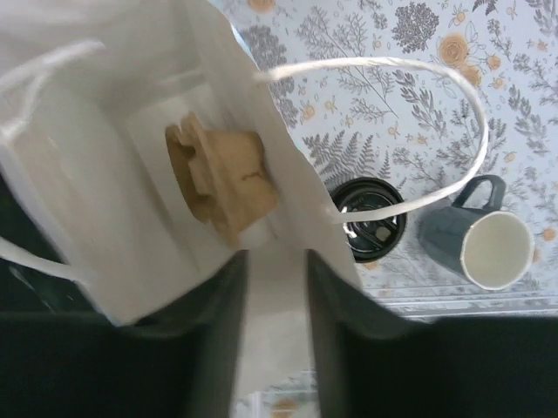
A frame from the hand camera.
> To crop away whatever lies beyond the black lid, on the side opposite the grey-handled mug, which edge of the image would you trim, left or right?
Left
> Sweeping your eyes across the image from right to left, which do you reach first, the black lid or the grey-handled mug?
The grey-handled mug
